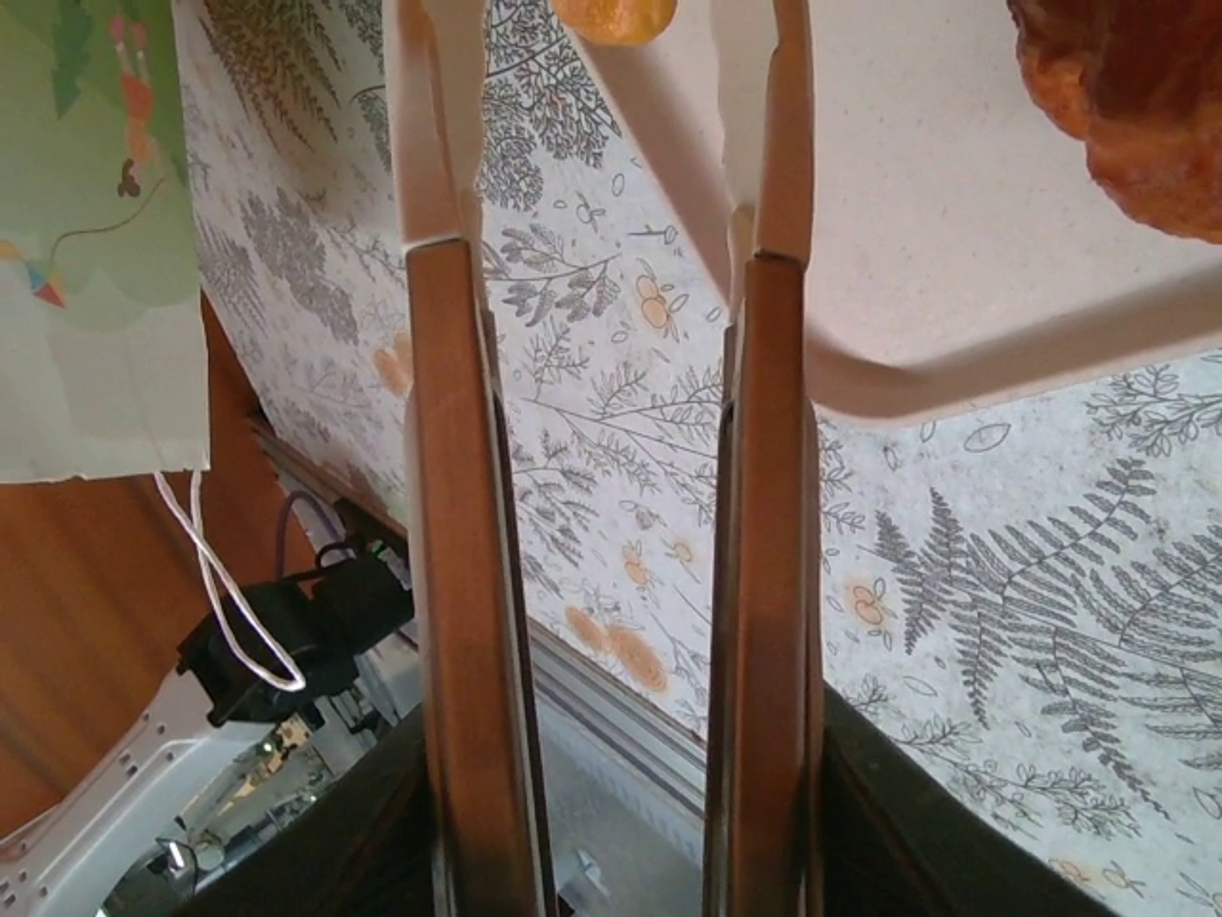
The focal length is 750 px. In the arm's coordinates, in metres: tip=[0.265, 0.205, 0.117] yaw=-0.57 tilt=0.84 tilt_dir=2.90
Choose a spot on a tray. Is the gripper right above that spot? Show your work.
Tray: at (978, 277)
Where the gripper would land: (973, 413)
Gap right in the image ≈ -0.011 m
Gap up in the image ≈ 0.020 m
Image right, in the arm's axes = (cos(yaw), sin(yaw)) = (cos(-0.57), sin(-0.57)) = (0.842, -0.540)
Image up, in the arm's axes = (-sin(yaw), cos(yaw)) = (0.540, 0.842)
Move = gap right · image right + gap up · image up = -0.011 · (0.842, -0.540) + 0.020 · (0.540, 0.842) = (0.002, 0.023) m
New position = tip + move = (0.265, 0.205) + (0.002, 0.023) = (0.267, 0.228) m
Distance to move = √(0.002² + 0.023²) = 0.023 m
Lined up (within 0.02 m)? 0.023 ≥ 0.02, so no
